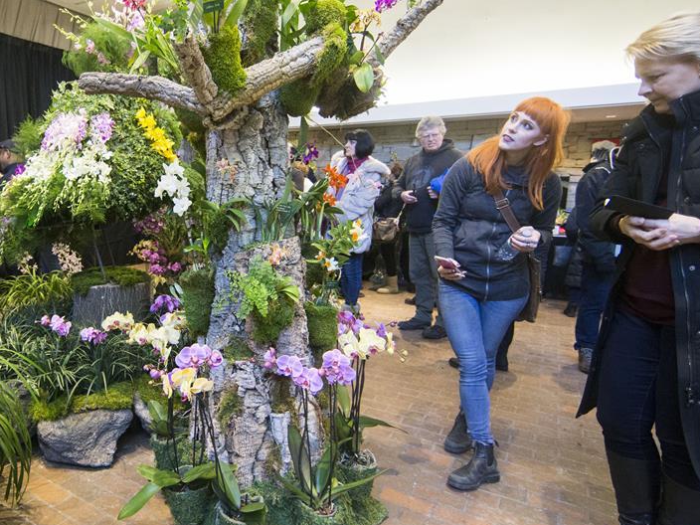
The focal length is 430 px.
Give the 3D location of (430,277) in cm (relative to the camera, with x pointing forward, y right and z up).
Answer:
(433, 82, -15)

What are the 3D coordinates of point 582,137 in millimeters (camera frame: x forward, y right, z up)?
(6530, 3687, 1979)

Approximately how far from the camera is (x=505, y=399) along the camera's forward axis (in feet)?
9.83

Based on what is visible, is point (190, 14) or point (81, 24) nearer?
point (190, 14)

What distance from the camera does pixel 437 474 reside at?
7.14 ft

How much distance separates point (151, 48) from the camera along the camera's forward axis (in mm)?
1543

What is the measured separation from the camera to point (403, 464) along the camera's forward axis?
2.27 meters

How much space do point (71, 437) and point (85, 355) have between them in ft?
1.54

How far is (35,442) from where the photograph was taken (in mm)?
2481

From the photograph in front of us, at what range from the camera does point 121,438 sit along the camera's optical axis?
2528 millimetres

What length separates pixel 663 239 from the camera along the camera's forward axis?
1.20 meters

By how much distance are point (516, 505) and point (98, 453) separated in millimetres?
2053

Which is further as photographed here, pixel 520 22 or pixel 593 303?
pixel 520 22

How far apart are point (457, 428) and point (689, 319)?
58.0 inches

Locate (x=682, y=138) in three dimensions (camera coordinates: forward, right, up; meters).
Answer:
(1.25, 1.03, 0.38)

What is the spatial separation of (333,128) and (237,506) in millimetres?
7115

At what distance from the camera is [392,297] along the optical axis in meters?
5.89

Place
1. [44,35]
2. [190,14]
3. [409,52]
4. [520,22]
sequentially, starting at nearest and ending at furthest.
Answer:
[190,14] → [520,22] → [409,52] → [44,35]

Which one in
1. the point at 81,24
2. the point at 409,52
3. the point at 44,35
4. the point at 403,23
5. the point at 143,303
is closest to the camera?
the point at 403,23

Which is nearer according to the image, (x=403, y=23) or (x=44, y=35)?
(x=403, y=23)

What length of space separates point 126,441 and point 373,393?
1.51 m

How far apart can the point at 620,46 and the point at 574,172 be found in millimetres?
1955

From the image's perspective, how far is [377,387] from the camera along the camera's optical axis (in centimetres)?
318
